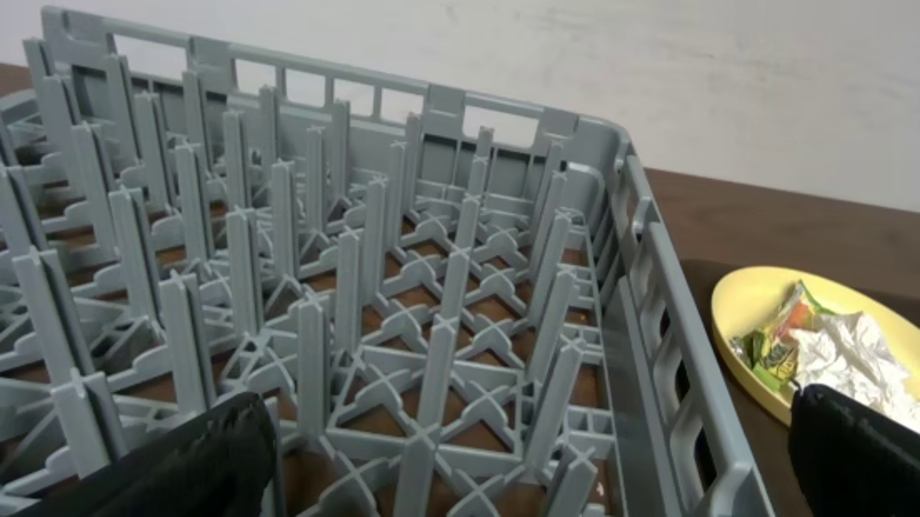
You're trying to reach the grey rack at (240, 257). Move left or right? It's left for the grey rack at (240, 257).
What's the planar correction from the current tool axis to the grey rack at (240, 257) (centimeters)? Shift 13.9cm left and 5.8cm down.
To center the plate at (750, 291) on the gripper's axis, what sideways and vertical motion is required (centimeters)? You'd move 17.9cm right and 16.0cm down.
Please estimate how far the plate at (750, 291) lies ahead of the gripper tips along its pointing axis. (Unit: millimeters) Approximately 290mm.
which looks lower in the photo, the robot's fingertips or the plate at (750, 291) In the photo, the robot's fingertips appear lower than the plate at (750, 291).
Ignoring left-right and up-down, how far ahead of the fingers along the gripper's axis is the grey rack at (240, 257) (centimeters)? Close to 16.1cm.
